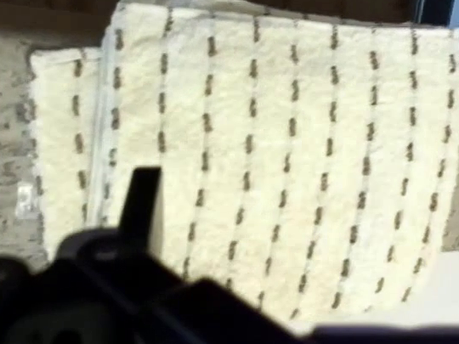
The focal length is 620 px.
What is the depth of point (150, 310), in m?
0.092
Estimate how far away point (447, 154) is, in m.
0.339
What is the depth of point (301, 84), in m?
0.313
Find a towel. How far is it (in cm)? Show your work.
Position in the image: (291, 111)
Opposite edges: (33, 123), (453, 189)
Size in the image = √((453 - 33)² + (189 - 123)²) = 425 px
Physical size ≈ 22.6 cm
Distance from the camera = focal length · physical size / size in the image = 620 · 22.6 / 425 = 33.0 cm
